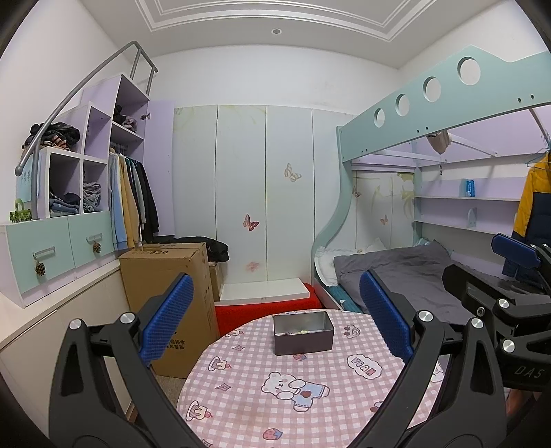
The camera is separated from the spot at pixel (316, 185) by 169.2 cm.
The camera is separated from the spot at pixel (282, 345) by 42.5 cm.
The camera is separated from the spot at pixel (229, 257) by 162.5 cm.
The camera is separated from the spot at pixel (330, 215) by 172.5 cm.
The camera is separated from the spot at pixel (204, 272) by 107.9 cm.
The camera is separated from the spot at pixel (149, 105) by 134.6 cm.
